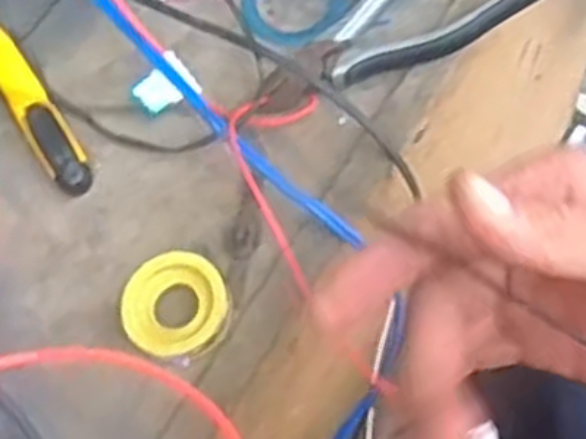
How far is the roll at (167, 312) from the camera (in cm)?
46.8
